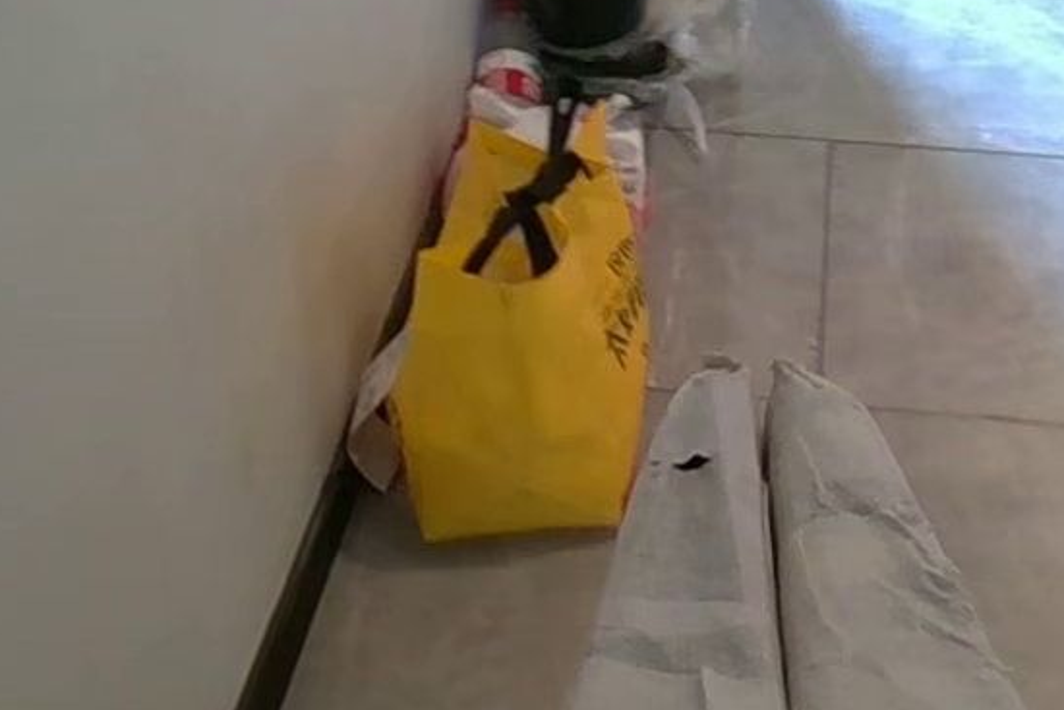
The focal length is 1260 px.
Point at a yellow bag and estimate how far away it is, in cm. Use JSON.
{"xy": [521, 384], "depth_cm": 85.1}
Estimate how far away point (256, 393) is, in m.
0.831
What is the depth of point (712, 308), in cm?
118.9
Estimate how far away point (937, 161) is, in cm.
135.7
